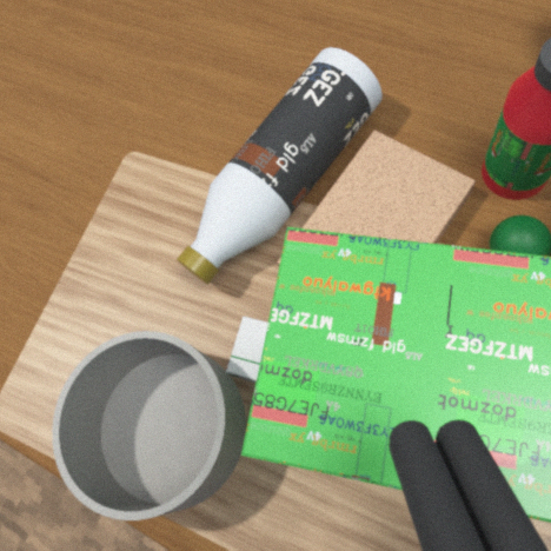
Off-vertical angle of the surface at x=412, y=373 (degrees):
90
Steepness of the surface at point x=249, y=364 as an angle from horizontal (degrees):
0
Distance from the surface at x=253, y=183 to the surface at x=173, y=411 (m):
0.176
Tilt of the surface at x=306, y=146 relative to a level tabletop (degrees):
39
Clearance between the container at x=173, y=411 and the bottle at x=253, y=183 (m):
0.047
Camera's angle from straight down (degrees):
21
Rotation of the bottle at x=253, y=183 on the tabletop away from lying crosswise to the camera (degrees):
52
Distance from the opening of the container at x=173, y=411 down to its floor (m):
0.058
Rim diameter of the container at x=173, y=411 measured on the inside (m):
0.106
